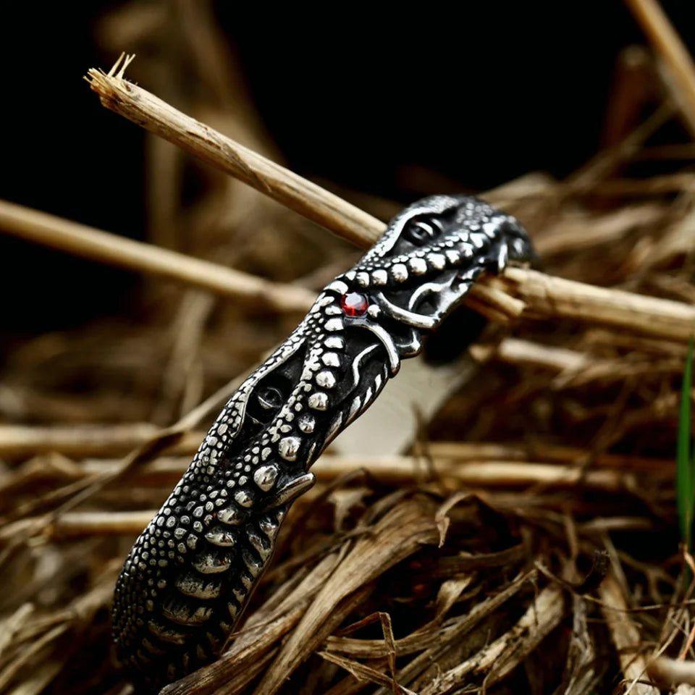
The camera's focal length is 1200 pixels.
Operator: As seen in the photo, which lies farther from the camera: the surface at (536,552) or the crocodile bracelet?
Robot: The surface at (536,552)
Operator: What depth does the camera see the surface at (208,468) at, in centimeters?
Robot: Roughly 12.8 centimeters
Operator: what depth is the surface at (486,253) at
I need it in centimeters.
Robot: Roughly 14.0 centimeters
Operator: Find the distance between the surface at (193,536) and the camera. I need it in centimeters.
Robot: Roughly 12.6 centimeters
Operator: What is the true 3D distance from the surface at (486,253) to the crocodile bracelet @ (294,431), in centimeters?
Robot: Roughly 3.3 centimeters
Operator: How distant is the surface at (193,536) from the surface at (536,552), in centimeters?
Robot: Roughly 4.6 centimeters
